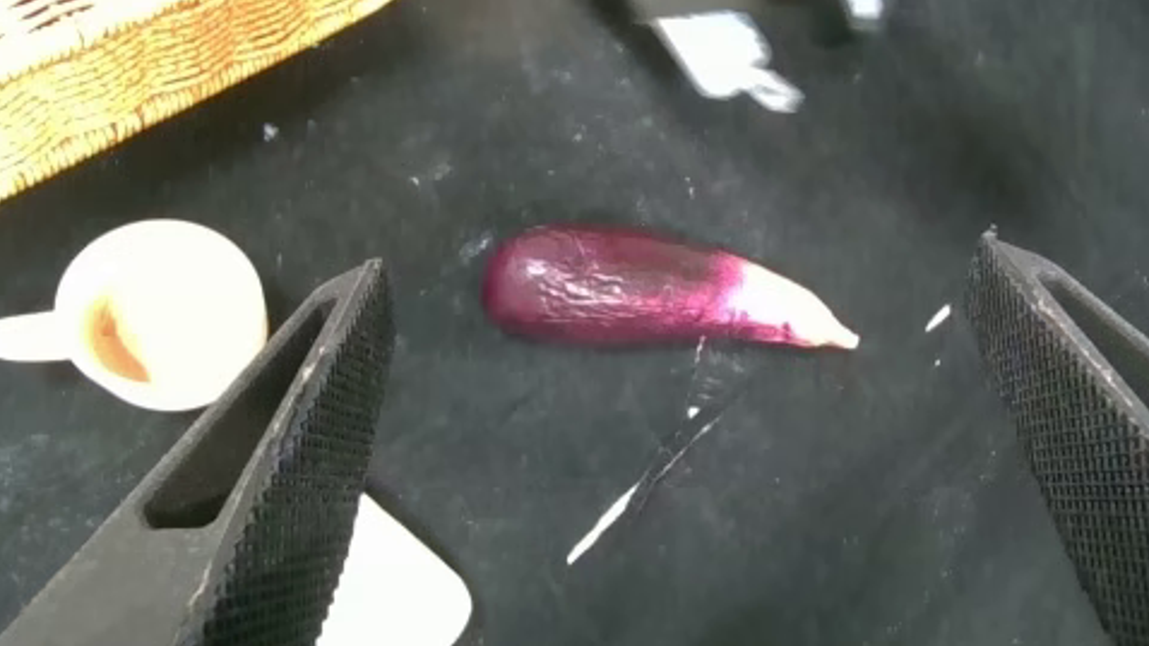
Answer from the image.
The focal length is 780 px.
A gripper closing on the eggplant located at (657, 286) needs an opening of about 4.0 centimetres.
The depth of the cup located at (147, 310) is 25.1 centimetres.
